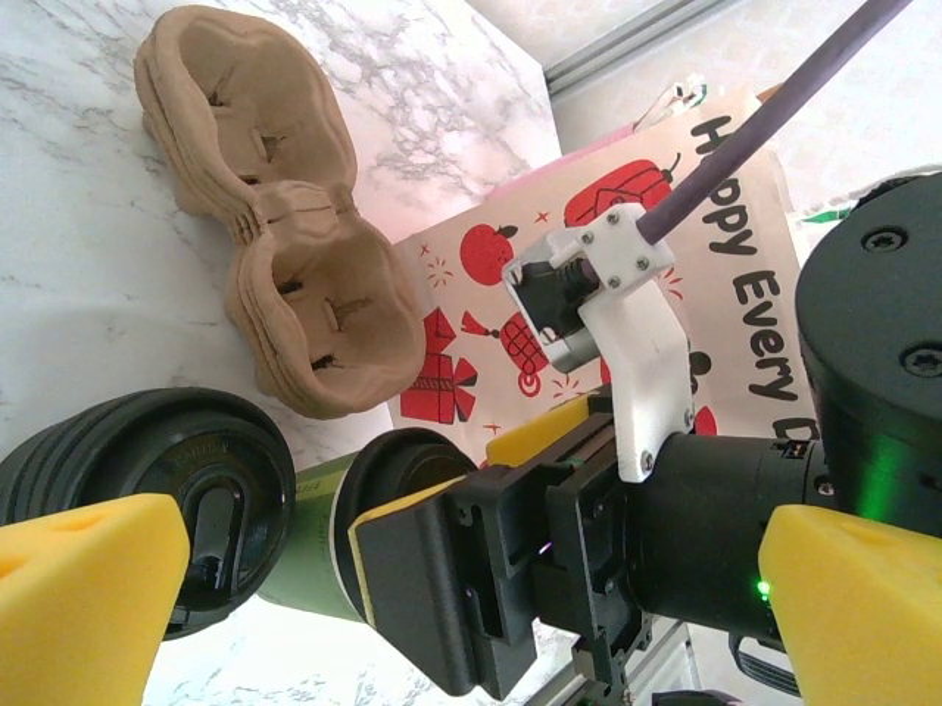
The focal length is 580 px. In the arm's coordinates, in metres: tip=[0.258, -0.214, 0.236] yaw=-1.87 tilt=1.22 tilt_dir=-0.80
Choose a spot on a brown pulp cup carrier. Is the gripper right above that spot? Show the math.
Brown pulp cup carrier: at (243, 118)
Going straight down, the gripper lands at: (9, 576)
Gap right in the picture: about 0.028 m
Gap up in the picture: about 0.247 m
Picture right, in the arm's axes = (cos(yaw), sin(yaw)) = (cos(-1.87), sin(-1.87)) = (-0.295, -0.956)
Picture up, in the arm's axes = (-sin(yaw), cos(yaw)) = (0.956, -0.295)
Move = gap right * picture right + gap up * picture up = 0.028 * (-0.295, -0.956) + 0.247 * (0.956, -0.295) = (0.228, -0.100) m
Target = tip + move = (0.258, -0.214) + (0.228, -0.100) = (0.486, -0.314) m
Length of the move = sqrt(0.228^2 + (-0.100)^2) = 0.249 m
Lined up (within 0.02 m)? 0.249 >= 0.02, so no
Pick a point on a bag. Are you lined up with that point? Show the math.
Bag: at (486, 381)
Going straight down, the gripper lands at: (9, 576)
Gap right in the picture: about 0.189 m
Gap up in the picture: about 0.124 m
Picture right, in the arm's axes = (cos(yaw), sin(yaw)) = (cos(-1.87), sin(-1.87)) = (-0.295, -0.956)
Picture up, in the arm's axes = (-sin(yaw), cos(yaw)) = (0.956, -0.295)
Move = gap right * picture right + gap up * picture up = 0.189 * (-0.295, -0.956) + 0.124 * (0.956, -0.295) = (0.063, -0.217) m
Target = tip + move = (0.258, -0.214) + (0.063, -0.217) = (0.321, -0.431) m
Length of the move = sqrt(0.063^2 + (-0.217)^2) = 0.226 m
Lined up (within 0.02 m)? 0.226 >= 0.02, so no
